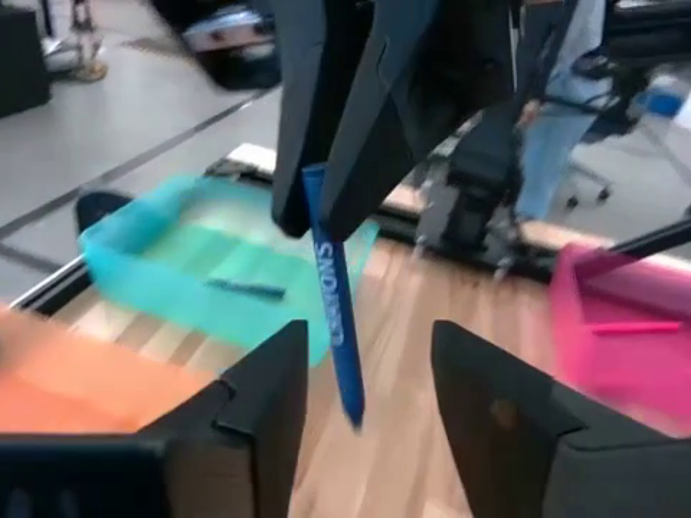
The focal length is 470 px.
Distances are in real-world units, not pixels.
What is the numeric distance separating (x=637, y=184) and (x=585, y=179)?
0.417 meters

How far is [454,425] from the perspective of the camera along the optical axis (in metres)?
0.092

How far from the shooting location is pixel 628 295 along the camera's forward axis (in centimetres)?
58.6

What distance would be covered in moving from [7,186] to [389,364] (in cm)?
246.6

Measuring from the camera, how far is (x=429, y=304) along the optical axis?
1.763 ft

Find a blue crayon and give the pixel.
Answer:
(336,324)

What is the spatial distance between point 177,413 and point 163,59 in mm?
4943

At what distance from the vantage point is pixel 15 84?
2.786 metres

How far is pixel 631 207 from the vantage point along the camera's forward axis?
3.034 meters

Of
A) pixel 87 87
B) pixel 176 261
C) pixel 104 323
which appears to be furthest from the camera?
pixel 87 87

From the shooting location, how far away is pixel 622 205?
3061 mm

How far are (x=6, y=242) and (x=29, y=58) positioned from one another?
1625 millimetres

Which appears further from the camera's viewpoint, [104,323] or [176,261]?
[176,261]

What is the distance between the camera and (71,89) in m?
3.376

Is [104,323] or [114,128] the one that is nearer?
[104,323]

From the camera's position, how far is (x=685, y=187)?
3491 mm

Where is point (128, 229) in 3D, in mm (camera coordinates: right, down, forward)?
(-232, -32, 492)

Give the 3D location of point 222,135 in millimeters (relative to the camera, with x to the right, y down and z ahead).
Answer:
(-816, -815, 3075)
